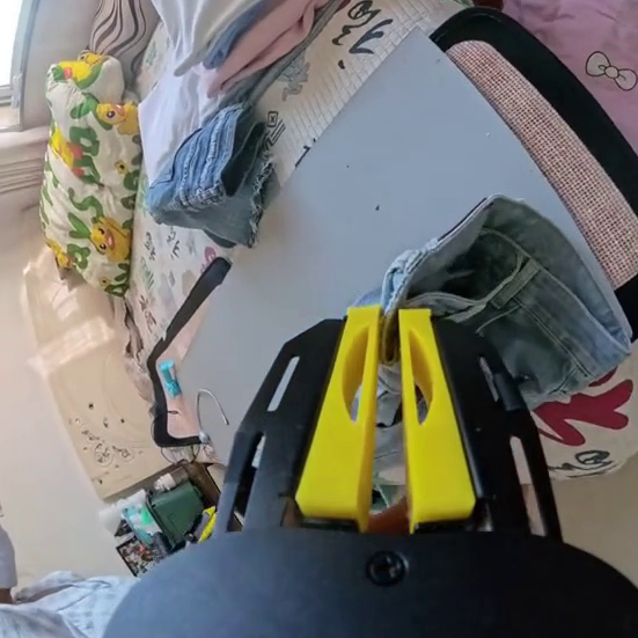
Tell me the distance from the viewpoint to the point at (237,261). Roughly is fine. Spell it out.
Sixty-five centimetres.
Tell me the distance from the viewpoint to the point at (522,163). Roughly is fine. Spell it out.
Twenty-four centimetres.
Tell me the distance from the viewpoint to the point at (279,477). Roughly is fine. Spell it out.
Seven centimetres.
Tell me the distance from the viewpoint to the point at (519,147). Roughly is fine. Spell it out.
Twenty-four centimetres.
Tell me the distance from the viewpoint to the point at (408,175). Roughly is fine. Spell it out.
Thirty-three centimetres.
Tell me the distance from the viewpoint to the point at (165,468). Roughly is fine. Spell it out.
One hundred sixty-four centimetres.
